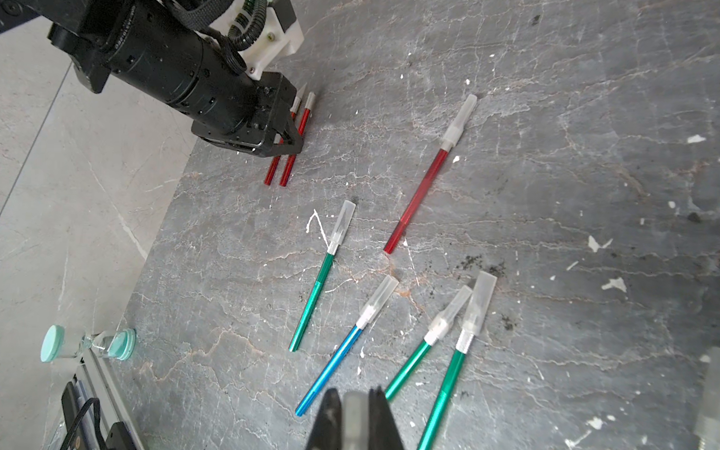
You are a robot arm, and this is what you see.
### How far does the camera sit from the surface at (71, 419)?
499 millimeters

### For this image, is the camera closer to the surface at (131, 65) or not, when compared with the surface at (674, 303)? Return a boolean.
false

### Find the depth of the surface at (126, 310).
521 millimeters

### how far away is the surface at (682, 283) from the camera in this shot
169 millimeters

